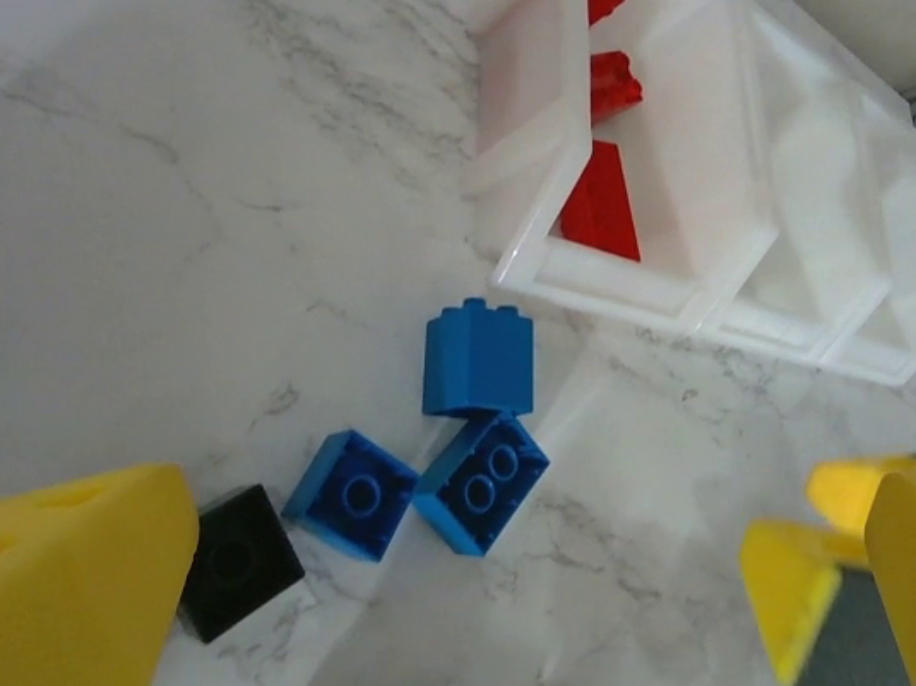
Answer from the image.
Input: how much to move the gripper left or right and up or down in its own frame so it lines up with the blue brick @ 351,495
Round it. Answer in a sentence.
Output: Go 2 inches left and 4 inches down.
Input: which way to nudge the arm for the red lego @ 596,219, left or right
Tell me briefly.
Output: Going by the photo, right.
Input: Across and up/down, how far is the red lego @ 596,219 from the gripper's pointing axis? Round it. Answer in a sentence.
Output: Move 1 inch right and 2 inches down.
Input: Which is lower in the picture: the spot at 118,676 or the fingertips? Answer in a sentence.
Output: In the picture, the spot at 118,676 appears lower than the fingertips.
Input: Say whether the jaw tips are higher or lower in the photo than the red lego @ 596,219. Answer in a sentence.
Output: In the photo, the jaw tips appear lower than the red lego @ 596,219.
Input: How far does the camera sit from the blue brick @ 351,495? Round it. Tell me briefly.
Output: 9 inches, roughly.
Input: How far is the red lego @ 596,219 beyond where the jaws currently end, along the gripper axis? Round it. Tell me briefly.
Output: Around 9 inches to go.
